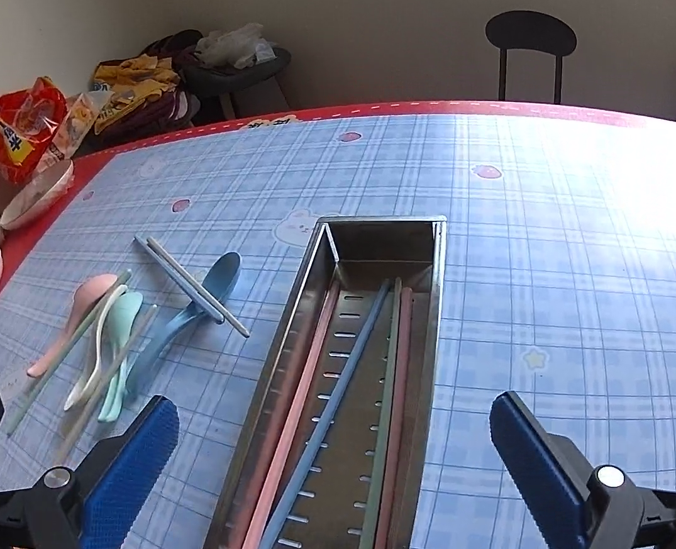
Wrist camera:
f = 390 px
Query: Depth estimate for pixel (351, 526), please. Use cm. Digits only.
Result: 18.0
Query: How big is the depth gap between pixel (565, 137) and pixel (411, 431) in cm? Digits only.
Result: 17.3
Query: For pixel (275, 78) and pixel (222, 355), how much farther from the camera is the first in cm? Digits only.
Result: 87.1
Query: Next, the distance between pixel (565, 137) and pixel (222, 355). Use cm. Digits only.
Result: 43.4
